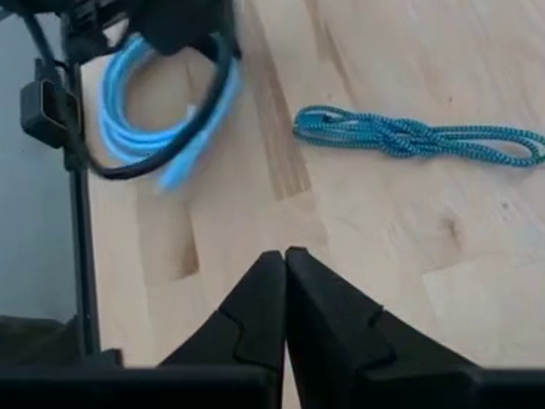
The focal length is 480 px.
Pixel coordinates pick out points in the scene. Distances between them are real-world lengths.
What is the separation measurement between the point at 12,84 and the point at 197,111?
1.736m

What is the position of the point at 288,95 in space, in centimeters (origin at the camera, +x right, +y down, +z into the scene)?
(1.2, -8.3, 36.2)

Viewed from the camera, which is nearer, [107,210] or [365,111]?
[365,111]

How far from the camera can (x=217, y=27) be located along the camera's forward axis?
27.8 cm

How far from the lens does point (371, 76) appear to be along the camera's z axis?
0.343 m

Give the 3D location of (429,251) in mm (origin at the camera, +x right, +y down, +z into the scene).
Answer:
(93, 28, 295)

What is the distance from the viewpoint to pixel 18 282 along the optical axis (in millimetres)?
1445

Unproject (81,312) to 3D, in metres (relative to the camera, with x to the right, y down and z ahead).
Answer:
(-0.150, 0.085, 0.368)

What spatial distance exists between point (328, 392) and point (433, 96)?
28.6cm

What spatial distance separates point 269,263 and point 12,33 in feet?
7.253

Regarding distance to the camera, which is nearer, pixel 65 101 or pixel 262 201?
pixel 262 201

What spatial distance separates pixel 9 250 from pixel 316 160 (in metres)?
1.478

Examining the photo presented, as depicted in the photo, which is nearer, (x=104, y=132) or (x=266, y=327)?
(x=266, y=327)

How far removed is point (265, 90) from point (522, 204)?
192mm

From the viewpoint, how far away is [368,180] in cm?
32.0

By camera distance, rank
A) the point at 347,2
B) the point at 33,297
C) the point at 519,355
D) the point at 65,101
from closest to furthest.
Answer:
the point at 519,355
the point at 347,2
the point at 65,101
the point at 33,297

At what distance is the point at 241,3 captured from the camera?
407 millimetres

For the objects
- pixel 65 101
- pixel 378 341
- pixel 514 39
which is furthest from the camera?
pixel 65 101

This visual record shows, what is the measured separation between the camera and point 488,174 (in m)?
0.296

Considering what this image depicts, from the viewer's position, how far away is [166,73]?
16.23 inches

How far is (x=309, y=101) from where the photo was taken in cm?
35.4

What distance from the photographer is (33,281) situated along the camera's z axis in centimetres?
142.7

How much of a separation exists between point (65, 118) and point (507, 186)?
1.118 feet
